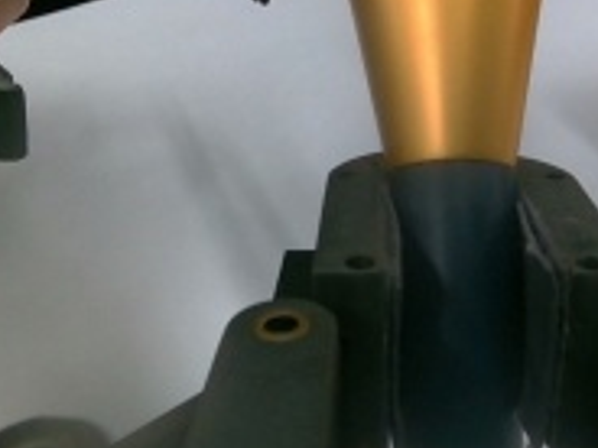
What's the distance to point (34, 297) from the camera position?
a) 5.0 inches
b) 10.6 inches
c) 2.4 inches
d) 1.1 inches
b) 10.6 inches

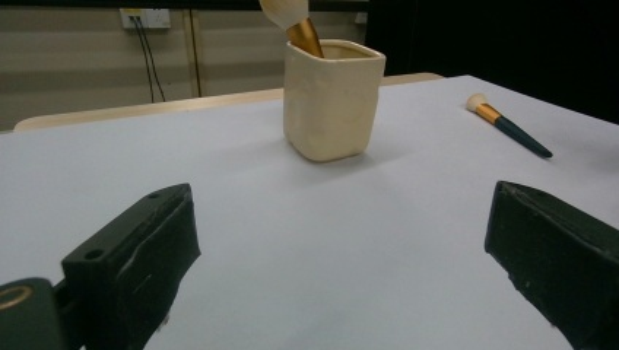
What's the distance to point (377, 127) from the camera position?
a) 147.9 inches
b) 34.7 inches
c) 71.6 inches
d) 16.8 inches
d) 16.8 inches

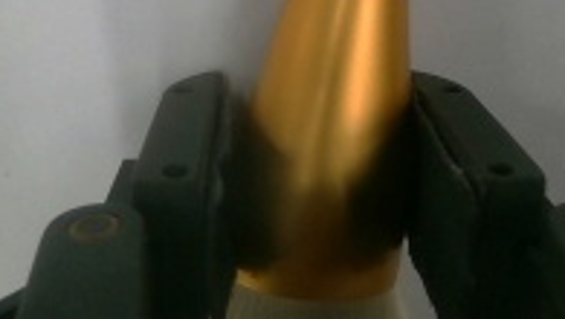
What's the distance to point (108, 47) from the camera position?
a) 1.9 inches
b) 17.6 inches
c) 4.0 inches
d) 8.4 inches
c) 4.0 inches

